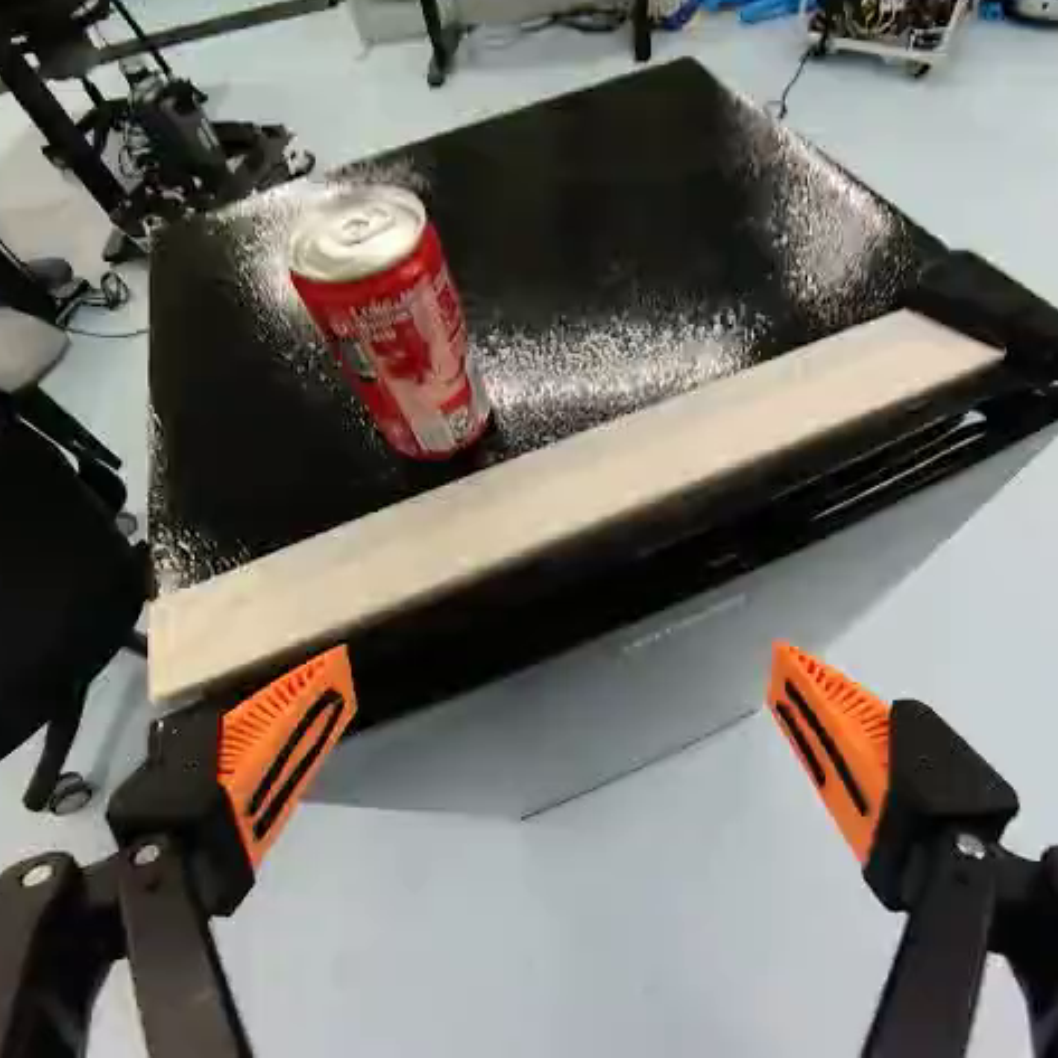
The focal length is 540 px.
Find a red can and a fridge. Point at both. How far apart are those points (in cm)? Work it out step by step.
Red can: pixel (397, 343), depth ~ 20.8 cm
Fridge: pixel (654, 220), depth ~ 35.1 cm
Offset in the image plane ~ 18.4 cm
Depth offset = 35.1 - 20.8 = 14.3 cm
Distance = sqrt(offset in the image plane**2 + depth offset**2) = sqrt(18.4**2 + 14.3**2) = 23.3 cm
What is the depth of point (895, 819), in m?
0.114
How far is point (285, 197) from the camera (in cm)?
41.7
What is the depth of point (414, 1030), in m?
0.782
